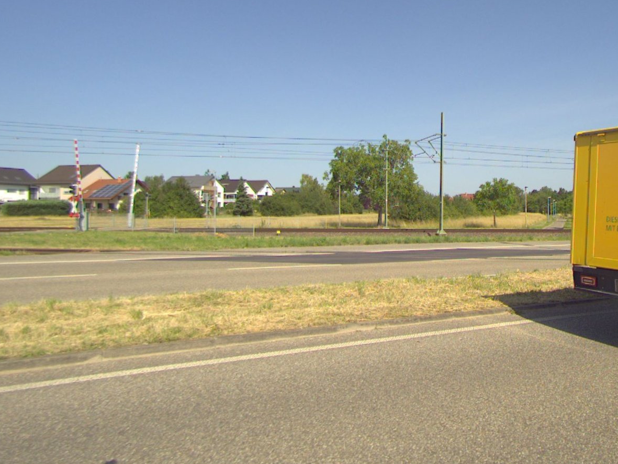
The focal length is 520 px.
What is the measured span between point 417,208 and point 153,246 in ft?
150

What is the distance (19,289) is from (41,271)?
254 cm

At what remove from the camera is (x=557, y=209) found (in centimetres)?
440

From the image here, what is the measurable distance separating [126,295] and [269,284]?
228 cm

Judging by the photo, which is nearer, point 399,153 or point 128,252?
point 128,252

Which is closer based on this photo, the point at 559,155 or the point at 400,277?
the point at 559,155

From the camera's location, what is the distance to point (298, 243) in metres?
20.7

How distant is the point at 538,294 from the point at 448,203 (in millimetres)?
74219

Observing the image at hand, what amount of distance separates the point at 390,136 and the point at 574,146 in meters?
49.7

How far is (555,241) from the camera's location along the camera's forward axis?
173 inches

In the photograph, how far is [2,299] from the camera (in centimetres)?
913

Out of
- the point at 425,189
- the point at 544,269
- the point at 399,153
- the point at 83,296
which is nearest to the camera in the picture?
the point at 544,269

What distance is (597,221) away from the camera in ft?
13.2

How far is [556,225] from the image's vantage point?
4.39 metres

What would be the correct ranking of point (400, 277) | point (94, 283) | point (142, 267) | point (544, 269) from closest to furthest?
point (544, 269) < point (400, 277) < point (94, 283) < point (142, 267)

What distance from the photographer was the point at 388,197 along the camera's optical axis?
51.5m

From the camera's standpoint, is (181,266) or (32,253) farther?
(32,253)

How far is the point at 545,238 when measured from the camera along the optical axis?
14.7 feet

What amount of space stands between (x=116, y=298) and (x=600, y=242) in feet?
22.4

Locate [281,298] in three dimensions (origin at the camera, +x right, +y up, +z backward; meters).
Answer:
(-0.40, -1.00, -8.29)

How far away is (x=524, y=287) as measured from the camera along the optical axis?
188 inches

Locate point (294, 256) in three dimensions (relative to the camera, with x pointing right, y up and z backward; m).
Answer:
(-0.40, -0.70, -15.61)

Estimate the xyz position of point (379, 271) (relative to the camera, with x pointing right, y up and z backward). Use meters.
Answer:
(1.71, -0.92, -12.36)
